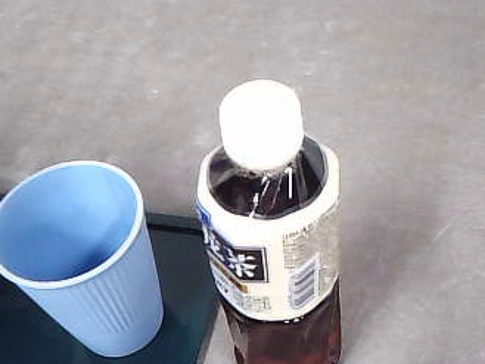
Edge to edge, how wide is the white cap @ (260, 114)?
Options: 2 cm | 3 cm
3 cm
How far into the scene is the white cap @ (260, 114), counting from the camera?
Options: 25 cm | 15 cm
25 cm
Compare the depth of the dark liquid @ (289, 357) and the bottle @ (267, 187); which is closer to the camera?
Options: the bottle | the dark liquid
the bottle
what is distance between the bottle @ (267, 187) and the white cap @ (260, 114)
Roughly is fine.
3 cm
